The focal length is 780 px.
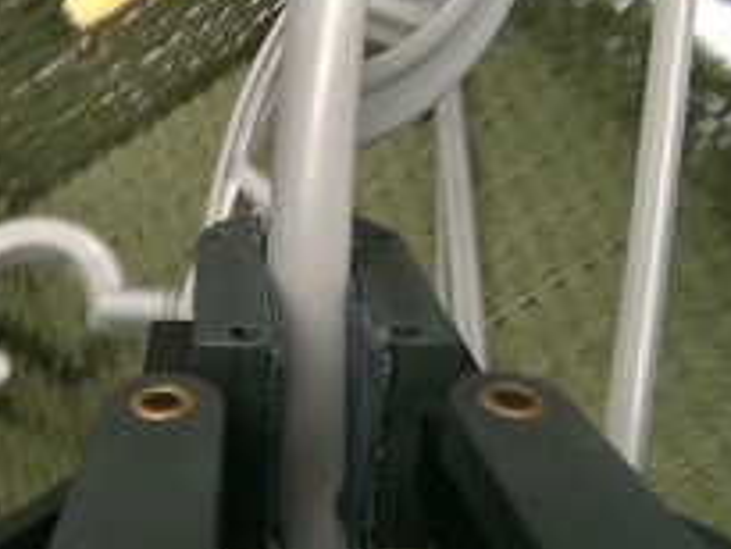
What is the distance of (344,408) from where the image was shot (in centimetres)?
9.0

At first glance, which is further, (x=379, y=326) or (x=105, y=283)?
(x=105, y=283)

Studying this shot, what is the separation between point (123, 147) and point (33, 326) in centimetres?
10.2

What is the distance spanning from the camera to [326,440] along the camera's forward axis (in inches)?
3.51

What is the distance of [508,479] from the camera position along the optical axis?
0.215 feet

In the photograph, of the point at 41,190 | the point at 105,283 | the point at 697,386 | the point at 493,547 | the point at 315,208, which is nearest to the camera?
the point at 493,547

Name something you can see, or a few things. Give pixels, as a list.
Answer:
- grey hanger [319, 165]

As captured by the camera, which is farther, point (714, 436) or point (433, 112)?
point (433, 112)

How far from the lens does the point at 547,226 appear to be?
1.029 feet

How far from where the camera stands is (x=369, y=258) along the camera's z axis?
97 millimetres

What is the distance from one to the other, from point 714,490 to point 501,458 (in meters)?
0.230

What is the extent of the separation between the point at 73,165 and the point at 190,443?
1.089 ft

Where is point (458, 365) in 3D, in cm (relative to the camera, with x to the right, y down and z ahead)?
(0.9, 0.9, 8.2)

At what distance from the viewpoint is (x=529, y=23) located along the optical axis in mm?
341

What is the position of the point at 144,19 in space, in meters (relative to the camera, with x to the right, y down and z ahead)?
(-0.098, -0.114, 0.329)

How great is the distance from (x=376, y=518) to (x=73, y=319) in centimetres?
28.4

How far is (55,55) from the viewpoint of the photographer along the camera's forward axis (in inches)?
12.51

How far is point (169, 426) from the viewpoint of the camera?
6.7 centimetres
